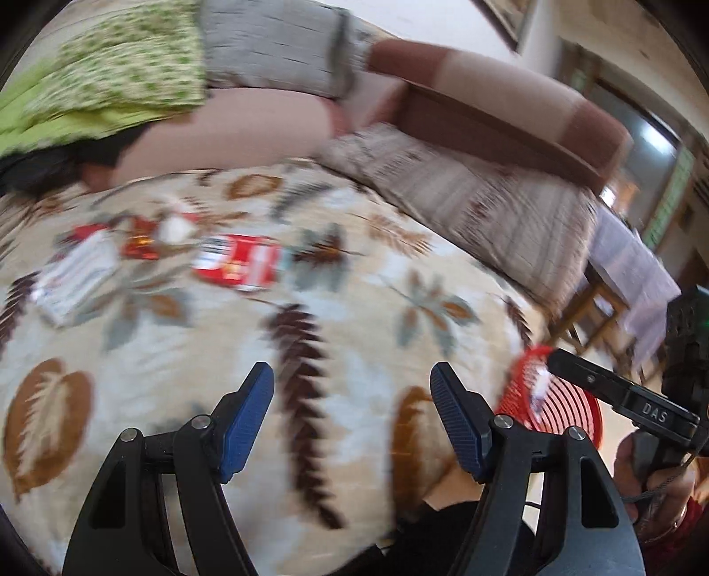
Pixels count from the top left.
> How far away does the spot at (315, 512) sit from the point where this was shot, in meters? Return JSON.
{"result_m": 0.152}
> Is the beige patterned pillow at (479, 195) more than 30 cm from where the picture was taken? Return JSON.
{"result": true}
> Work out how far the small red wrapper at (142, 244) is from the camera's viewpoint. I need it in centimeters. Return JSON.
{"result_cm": 25.9}
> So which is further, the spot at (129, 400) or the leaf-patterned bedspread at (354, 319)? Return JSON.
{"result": "leaf-patterned bedspread at (354, 319)"}
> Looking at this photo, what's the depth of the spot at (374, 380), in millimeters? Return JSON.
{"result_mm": 251}
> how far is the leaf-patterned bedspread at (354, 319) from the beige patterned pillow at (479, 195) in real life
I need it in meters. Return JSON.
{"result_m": 0.483}
